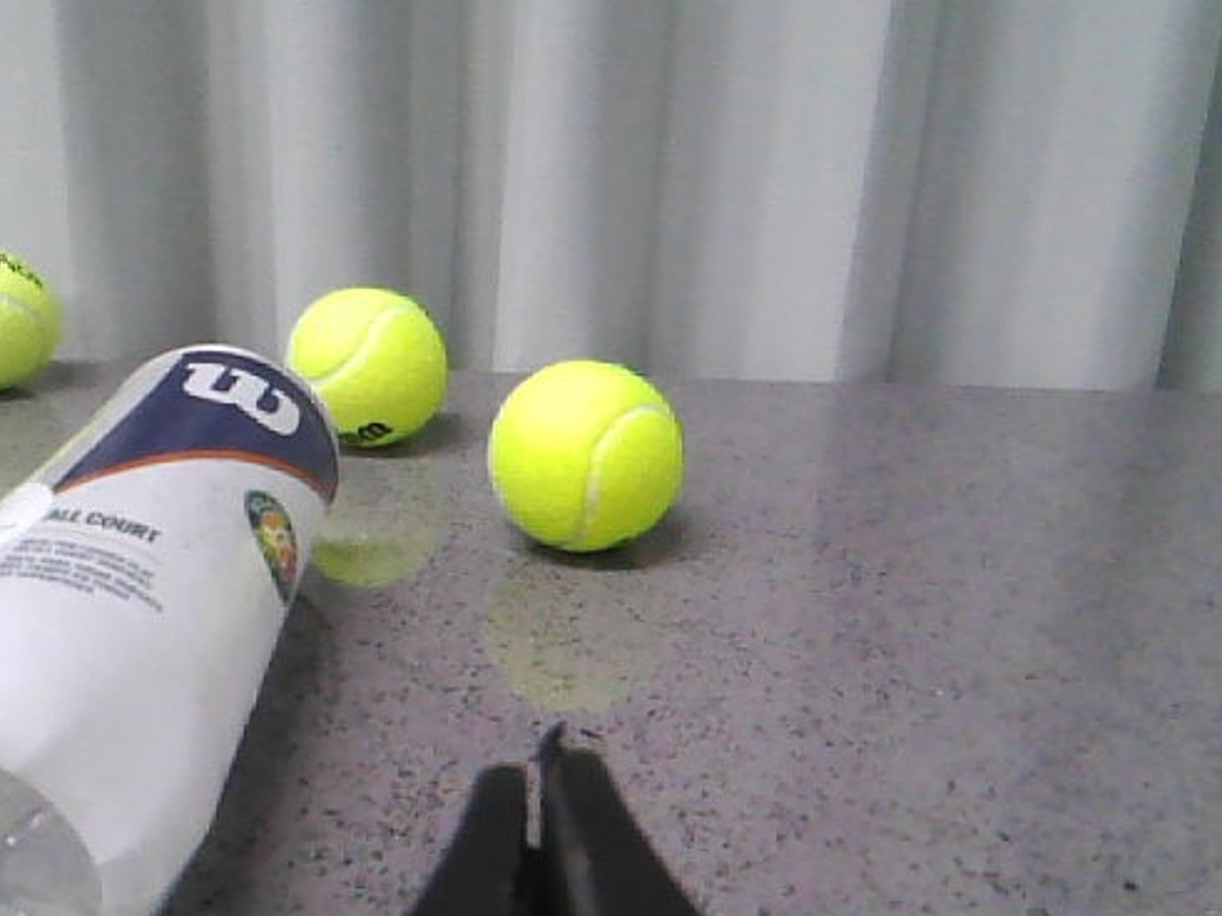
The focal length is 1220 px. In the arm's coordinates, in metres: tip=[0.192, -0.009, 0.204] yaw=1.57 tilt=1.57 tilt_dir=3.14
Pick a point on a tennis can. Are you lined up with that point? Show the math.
Tennis can: pixel (68, 695)
Spot straight below the gripper: below the picture
Error right in the picture: about -0.079 m
Error up in the picture: about 0.083 m
Picture right, in the arm's axes = (cos(yaw), sin(yaw)) = (cos(1.57), sin(1.57)) = (0.001, 1.000)
Picture up, in the arm's axes = (-sin(yaw), cos(yaw)) = (-1.000, 0.001)
Move = error right * picture right + error up * picture up = -0.079 * (0.001, 1.000) + 0.083 * (-1.000, 0.001) = (-0.083, -0.079) m
Target = tip + move = (0.192, -0.009) + (-0.083, -0.079) = (0.109, -0.088) m
Length of the move = sqrt((-0.083)^2 + (-0.079)^2) = 0.115 m
Lined up (within 0.02 m)? 0.115 >= 0.02, so no
